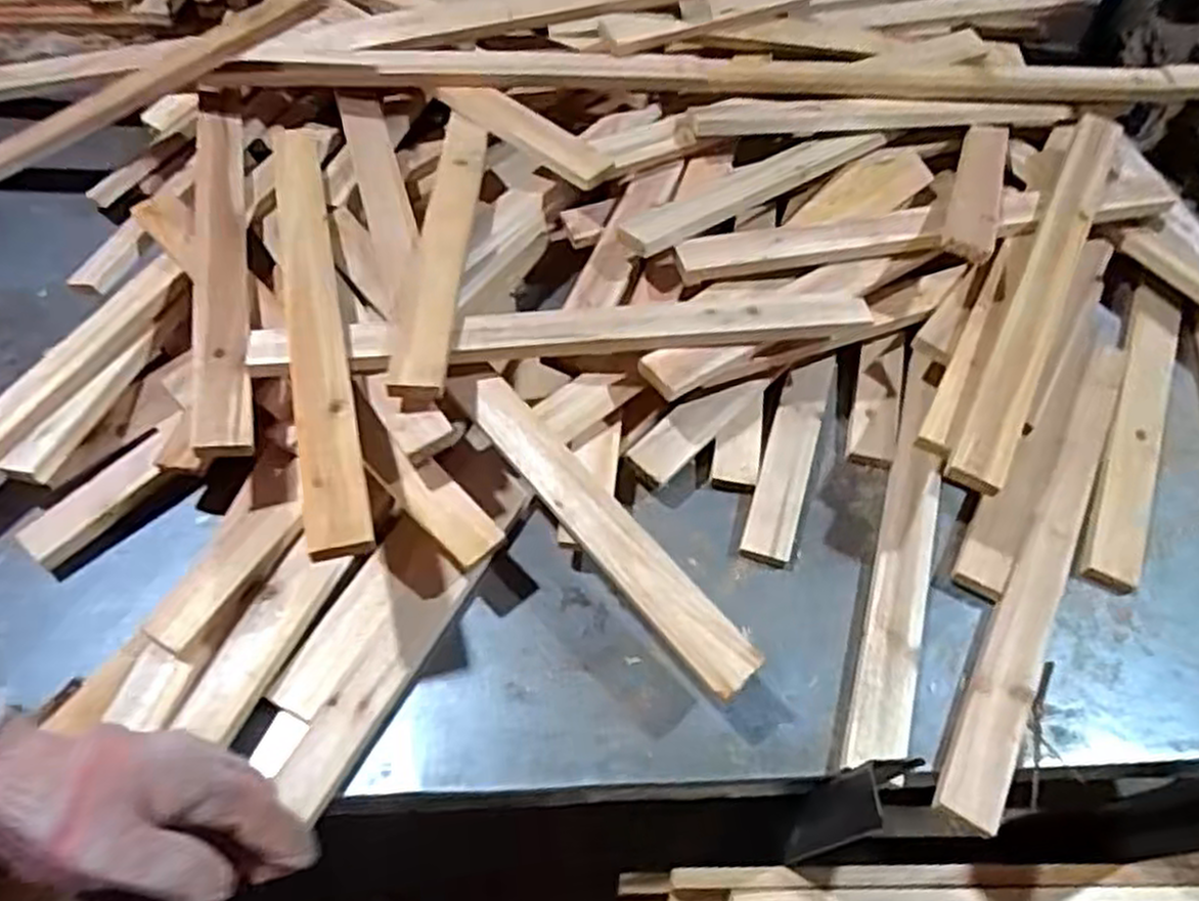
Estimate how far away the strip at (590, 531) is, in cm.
59.4
